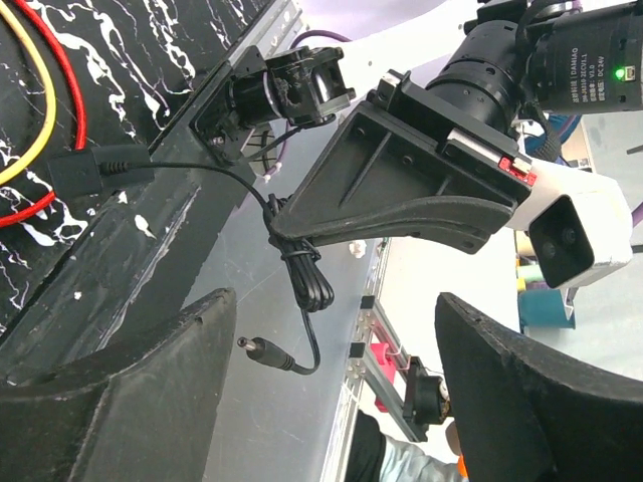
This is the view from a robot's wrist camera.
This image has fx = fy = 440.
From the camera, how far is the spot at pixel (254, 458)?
It's roughly 52.4 cm from the lens.
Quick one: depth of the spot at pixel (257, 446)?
53.1 cm from the camera.
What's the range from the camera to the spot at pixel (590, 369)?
Maybe 7.7 cm.
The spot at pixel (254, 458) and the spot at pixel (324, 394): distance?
Looks like 18.8 cm.
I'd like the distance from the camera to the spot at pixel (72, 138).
36.3 cm from the camera.
